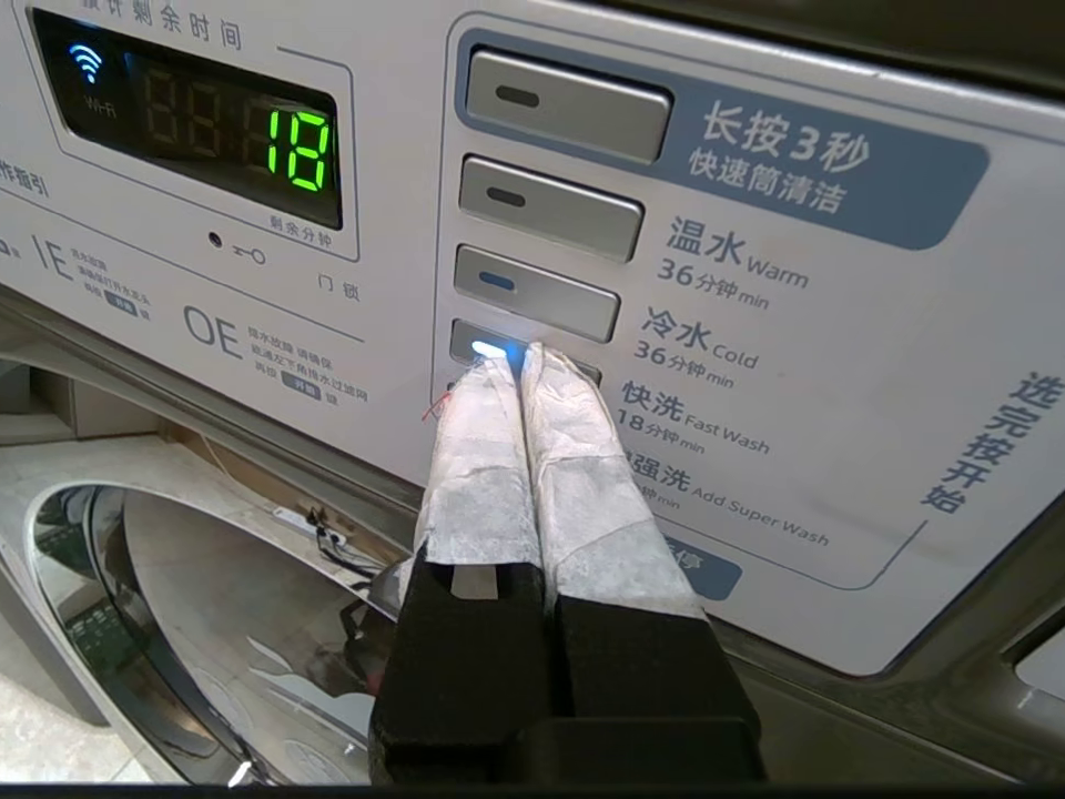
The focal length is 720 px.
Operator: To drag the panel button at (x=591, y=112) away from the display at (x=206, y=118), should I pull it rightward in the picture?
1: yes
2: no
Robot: 1
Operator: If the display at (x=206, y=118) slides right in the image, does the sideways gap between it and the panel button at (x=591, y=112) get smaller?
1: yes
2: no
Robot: 1
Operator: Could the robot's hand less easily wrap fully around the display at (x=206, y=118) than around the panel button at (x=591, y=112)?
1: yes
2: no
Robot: 1
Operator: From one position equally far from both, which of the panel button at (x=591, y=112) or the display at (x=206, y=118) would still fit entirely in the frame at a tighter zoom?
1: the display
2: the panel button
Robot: 2
